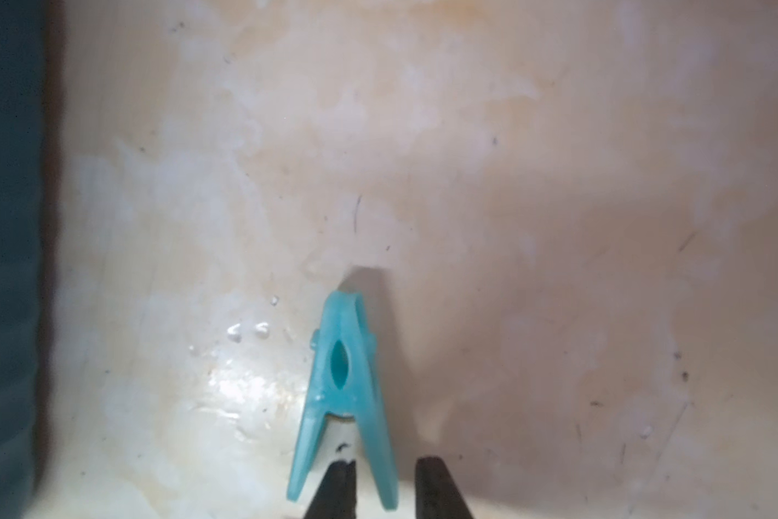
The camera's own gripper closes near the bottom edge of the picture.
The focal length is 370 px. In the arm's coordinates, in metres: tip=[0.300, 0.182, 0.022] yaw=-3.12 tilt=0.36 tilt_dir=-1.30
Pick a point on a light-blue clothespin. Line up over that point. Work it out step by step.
Light-blue clothespin: at (346, 390)
Going straight down, the gripper lands at: (398, 479)
Error right in the picture ≈ -0.013 m
Error up in the picture ≈ 0.024 m
Picture right, in the arm's axes = (cos(yaw), sin(yaw)) = (cos(-3.12), sin(-3.12)) = (-1.000, -0.022)
Picture up, in the arm's axes = (-sin(yaw), cos(yaw)) = (0.022, -1.000)
Move = error right · picture right + error up · picture up = -0.013 · (-1.000, -0.022) + 0.024 · (0.022, -1.000) = (0.014, -0.024) m
Goal = tip + move = (0.300, 0.182) + (0.014, -0.024) = (0.314, 0.158) m
Length of the move = √(0.014² + (-0.024)²) = 0.028 m
Lined up before moving (within 0.02 m)? 0.028 ≥ 0.02, so no
